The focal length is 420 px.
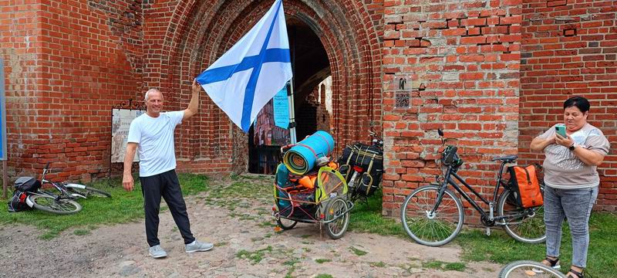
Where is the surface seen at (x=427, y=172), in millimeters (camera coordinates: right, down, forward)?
(1498, 422, 5238)

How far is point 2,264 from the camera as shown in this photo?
165 inches

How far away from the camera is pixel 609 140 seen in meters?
5.73

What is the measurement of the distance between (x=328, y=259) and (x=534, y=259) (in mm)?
2001

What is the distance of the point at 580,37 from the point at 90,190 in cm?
781

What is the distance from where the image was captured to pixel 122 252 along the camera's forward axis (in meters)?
4.46

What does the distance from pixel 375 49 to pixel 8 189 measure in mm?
6689

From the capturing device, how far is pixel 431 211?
183 inches

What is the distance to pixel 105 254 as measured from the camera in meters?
4.42

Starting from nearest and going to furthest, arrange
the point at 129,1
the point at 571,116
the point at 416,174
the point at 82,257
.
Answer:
1. the point at 571,116
2. the point at 82,257
3. the point at 416,174
4. the point at 129,1

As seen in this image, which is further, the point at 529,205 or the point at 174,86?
the point at 174,86

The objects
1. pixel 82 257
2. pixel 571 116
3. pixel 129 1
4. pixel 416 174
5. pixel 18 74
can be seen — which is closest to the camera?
pixel 571 116

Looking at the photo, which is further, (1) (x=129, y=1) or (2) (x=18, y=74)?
(1) (x=129, y=1)

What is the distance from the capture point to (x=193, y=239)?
4.41 meters

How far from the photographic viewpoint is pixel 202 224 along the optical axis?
5551mm

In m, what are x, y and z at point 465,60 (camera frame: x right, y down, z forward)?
(1.90, -0.95, 5.05)

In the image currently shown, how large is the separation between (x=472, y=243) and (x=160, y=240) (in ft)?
11.6

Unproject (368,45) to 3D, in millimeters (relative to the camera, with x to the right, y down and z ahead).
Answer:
(1086, -1702, 7566)

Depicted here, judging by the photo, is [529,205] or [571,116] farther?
[529,205]

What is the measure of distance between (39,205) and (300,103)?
433 inches

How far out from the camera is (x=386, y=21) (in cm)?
535

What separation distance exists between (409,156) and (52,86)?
20.0 feet

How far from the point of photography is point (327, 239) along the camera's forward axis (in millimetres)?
4742
